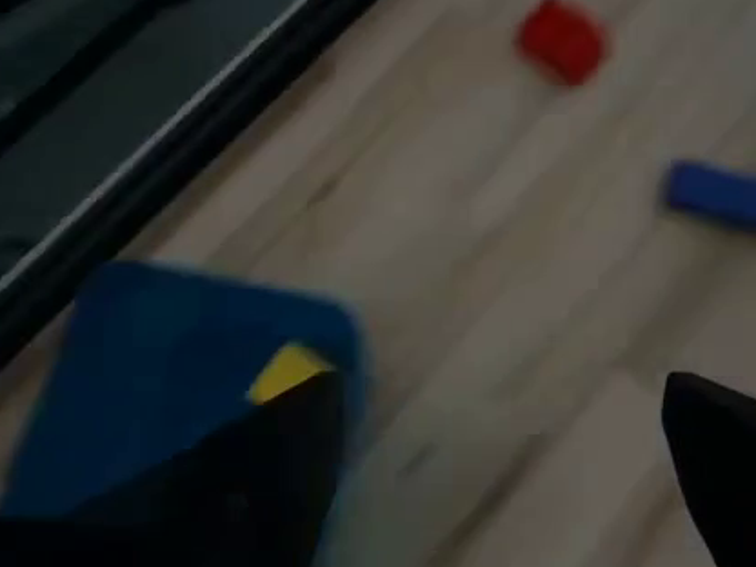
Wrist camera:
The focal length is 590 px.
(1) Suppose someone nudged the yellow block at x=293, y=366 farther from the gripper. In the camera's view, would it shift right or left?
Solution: left
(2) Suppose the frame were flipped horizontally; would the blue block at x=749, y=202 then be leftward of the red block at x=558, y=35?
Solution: yes
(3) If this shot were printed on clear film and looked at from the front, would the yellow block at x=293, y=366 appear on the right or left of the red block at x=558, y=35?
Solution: left
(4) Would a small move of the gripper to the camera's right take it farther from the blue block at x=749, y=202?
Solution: no
